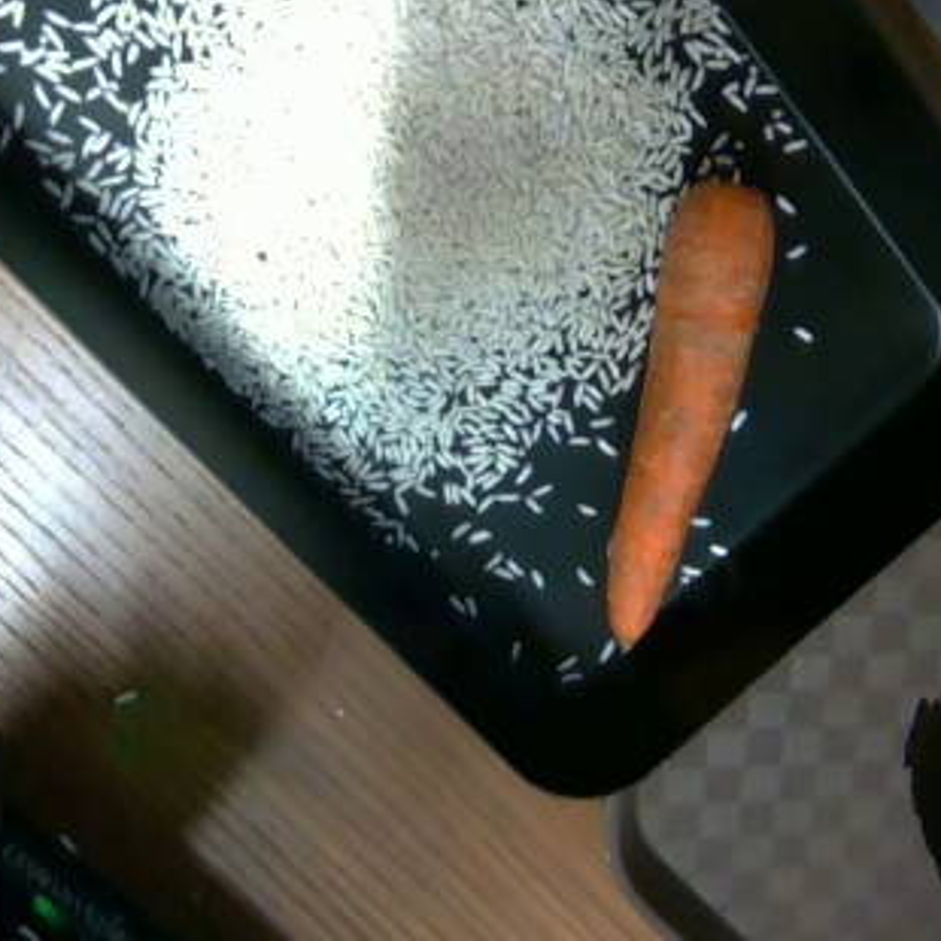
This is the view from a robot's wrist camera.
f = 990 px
Operator: If the black tray seen at x=896, y=408 slid sideways at a constant speed, which way, left or right, would get it out of the photo later?
Robot: Left
Operator: Is the carrot lost if only the left half of the frame is kept?
Robot: Yes
